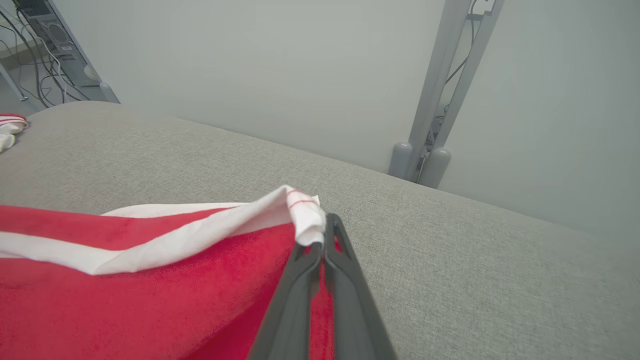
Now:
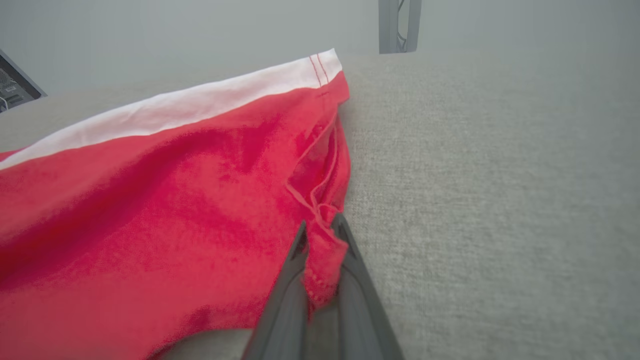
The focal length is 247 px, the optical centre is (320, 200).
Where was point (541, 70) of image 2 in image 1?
[559, 308]
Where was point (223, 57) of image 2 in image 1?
[279, 103]
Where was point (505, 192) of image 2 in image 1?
out of view
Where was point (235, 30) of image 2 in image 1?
[297, 86]
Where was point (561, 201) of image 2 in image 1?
out of view
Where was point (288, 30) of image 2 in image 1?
[346, 101]
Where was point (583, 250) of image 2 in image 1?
out of view
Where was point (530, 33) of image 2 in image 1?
[577, 172]
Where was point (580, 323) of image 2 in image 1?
out of view
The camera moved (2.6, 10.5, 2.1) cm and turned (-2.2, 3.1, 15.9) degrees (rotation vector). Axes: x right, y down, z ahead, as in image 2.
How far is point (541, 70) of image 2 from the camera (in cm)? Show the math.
Match in image 1: (559, 308)
Lens distortion: too large to triangulate
Estimated depth ≈ 15.2 cm
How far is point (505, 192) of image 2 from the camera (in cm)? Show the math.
Match in image 1: out of view, so can't triangulate
Estimated depth ≈ 9.7 cm
